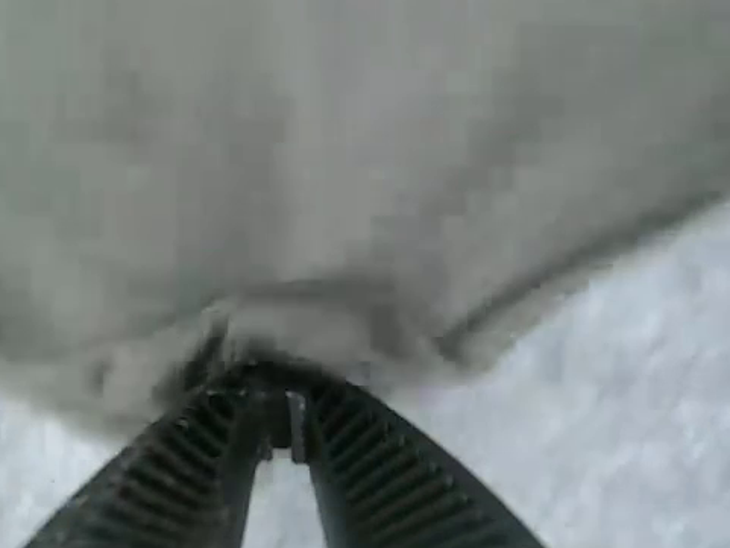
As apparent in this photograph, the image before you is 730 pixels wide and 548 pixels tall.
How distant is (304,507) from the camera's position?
0.550ft

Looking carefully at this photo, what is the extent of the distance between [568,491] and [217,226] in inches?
4.22

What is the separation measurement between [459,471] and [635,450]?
0.085 meters

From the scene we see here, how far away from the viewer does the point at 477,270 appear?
0.457 feet

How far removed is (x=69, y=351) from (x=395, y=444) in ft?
0.244

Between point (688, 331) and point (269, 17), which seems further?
point (688, 331)

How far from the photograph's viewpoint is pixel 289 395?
12.1cm

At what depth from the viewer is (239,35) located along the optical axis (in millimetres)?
118

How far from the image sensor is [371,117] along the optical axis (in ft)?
0.411

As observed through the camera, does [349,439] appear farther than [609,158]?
No

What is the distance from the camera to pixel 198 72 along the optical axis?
0.396 ft

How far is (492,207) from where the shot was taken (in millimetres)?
135

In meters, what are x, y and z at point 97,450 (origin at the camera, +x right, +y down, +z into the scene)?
(-0.060, 0.039, 0.153)

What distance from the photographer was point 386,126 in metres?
0.126

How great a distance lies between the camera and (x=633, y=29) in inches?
4.82

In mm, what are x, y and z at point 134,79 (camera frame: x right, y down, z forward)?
(-41, -34, 121)

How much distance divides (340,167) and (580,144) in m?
0.045

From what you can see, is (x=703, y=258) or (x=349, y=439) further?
(x=703, y=258)

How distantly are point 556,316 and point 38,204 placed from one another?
10.5 cm

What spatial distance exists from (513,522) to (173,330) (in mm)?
79

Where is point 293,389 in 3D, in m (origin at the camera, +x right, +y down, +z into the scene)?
(-0.013, 0.020, 0.122)
